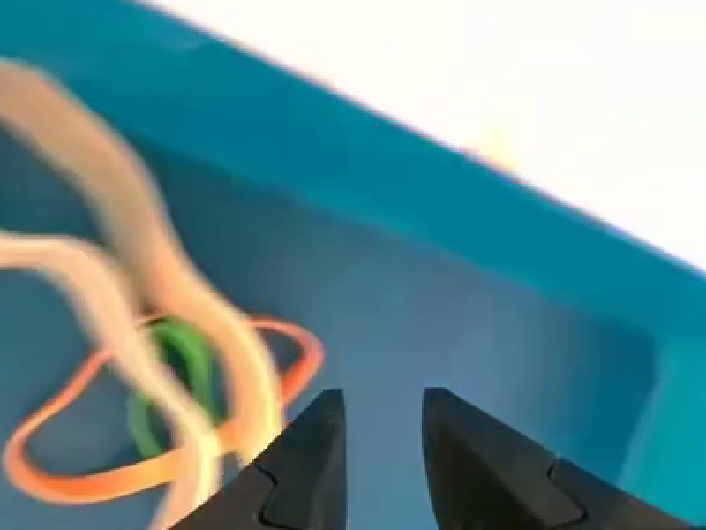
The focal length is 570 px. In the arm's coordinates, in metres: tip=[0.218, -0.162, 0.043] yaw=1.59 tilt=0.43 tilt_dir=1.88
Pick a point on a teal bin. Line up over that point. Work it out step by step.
Teal bin: at (466, 290)
Going straight down, the gripper lands at: (294, 340)
Error right in the image ≈ 0.053 m
Error up in the image ≈ 0.009 m
Image right, in the arm's axes = (cos(yaw), sin(yaw)) = (cos(1.59), sin(1.59)) = (-0.019, 1.000)
Image up, in the arm's axes = (-sin(yaw), cos(yaw)) = (-1.000, -0.019)
Move = error right × image right + error up × image up = 0.053 × (-0.019, 1.000) + 0.009 × (-1.000, -0.019) = (-0.010, 0.053) m
Target = tip + move = (0.218, -0.162) + (-0.010, 0.053) = (0.208, -0.109) m
Length of the move = √((-0.010)² + 0.053²) = 0.054 m
Lined up already (within 0.02 m)? 0.054 ≥ 0.02, so no
